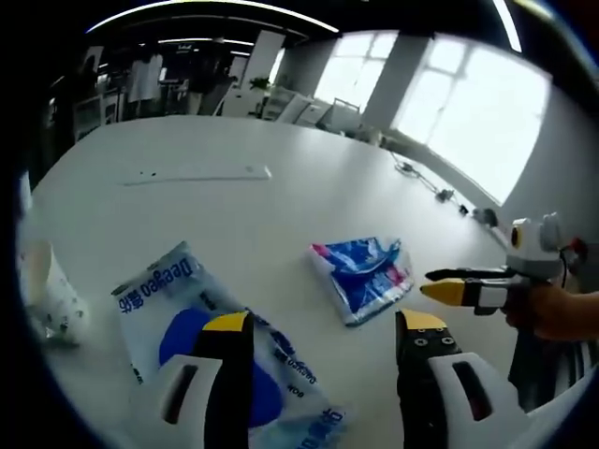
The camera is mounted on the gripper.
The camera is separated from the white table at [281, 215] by 11.6 inches.
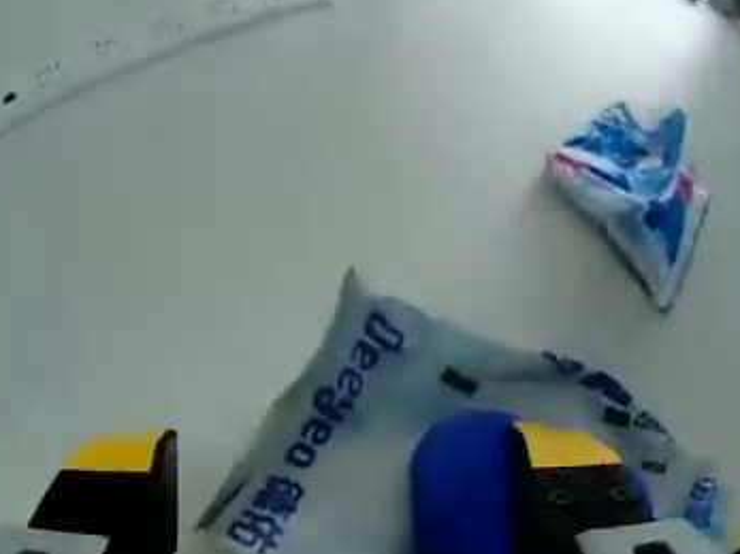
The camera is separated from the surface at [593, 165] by 9.2 inches.
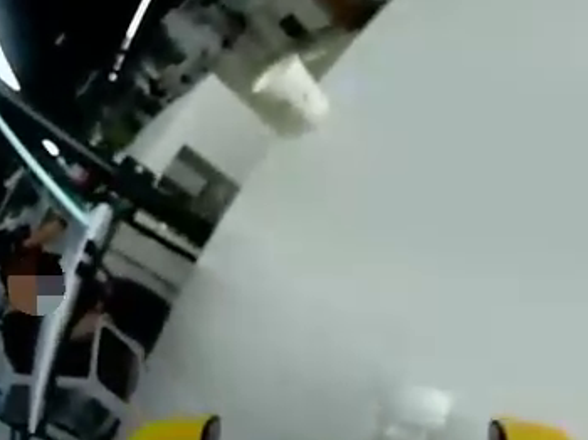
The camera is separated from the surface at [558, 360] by 4.9 inches.
